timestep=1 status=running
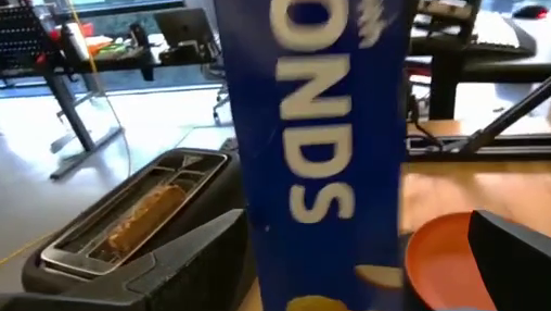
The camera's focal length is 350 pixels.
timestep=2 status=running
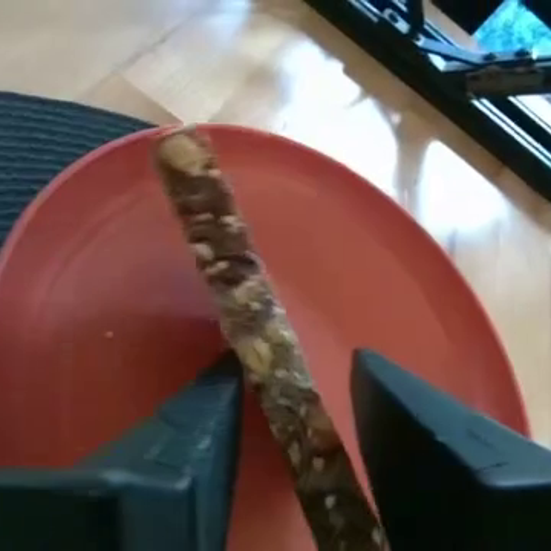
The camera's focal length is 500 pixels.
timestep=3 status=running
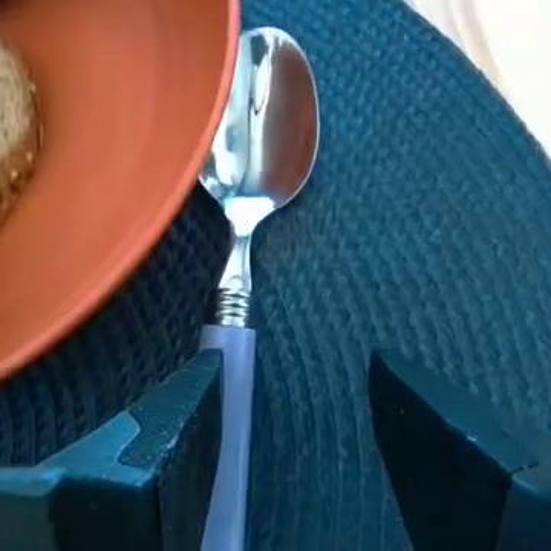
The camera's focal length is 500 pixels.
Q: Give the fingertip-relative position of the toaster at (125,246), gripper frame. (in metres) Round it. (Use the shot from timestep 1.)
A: Left: 0.19 m; down: 0.12 m; forward: 0.17 m
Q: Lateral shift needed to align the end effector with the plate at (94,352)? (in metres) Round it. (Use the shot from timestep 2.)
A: Left: 0.05 m
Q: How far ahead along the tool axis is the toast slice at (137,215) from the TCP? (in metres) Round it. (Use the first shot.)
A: 0.19 m
